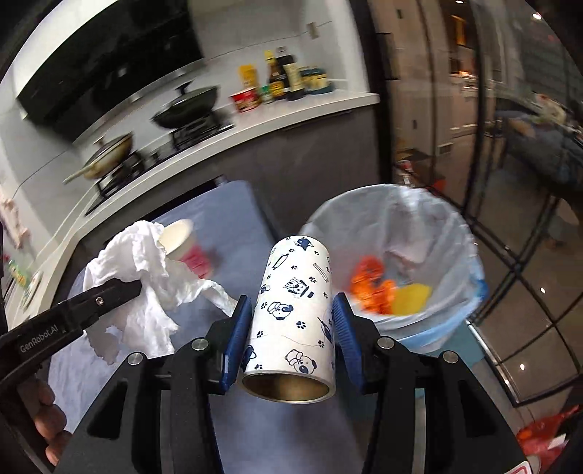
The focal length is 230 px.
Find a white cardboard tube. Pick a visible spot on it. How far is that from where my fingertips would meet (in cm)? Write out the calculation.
Where the fingertips would meet: pixel (294, 307), depth ≈ 12.9 cm
White cardboard tube: pixel (295, 302), depth ≈ 10.3 cm
Forward = object depth - fingertip depth = 10.3 - 12.9 = -2.6 cm
Right of the fingertips ≈ 0.0 cm
Down from the fingertips ≈ -1.0 cm
Total distance = √(forward² + right² + down²) = √((-2.6)² + 0.0² + (-1.0)²) = 2.8 cm
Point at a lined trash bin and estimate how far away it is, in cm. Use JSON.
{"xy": [452, 233], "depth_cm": 27.0}
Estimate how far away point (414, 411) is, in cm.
4.4
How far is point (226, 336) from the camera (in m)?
0.082
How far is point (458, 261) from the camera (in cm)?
23.5
